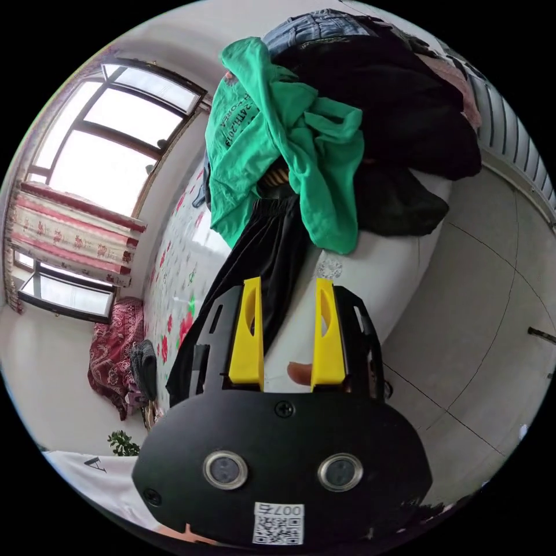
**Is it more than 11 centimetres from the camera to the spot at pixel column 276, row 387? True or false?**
True

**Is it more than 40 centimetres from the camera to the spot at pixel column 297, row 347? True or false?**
False

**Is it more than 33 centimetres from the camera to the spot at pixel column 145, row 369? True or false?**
True

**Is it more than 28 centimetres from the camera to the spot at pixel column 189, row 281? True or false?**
True

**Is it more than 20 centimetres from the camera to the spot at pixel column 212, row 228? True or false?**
True

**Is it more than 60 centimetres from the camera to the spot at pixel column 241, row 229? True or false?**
False

